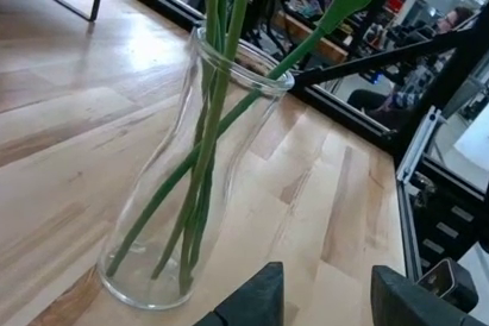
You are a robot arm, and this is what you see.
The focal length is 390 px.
fingertips to the vase located at <164, 236> under 0.06 metres? (yes/no)
Answer: no
